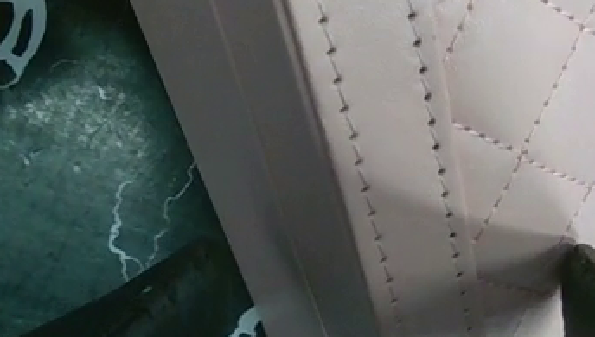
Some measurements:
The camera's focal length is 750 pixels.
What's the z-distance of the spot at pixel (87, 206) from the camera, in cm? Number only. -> 20.8
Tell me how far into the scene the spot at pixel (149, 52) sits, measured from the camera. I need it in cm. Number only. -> 19.8
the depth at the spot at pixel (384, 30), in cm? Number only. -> 10.0
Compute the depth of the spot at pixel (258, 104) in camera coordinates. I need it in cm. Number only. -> 12.3
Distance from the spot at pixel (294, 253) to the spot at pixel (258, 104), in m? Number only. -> 0.040
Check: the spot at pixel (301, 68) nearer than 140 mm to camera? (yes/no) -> yes
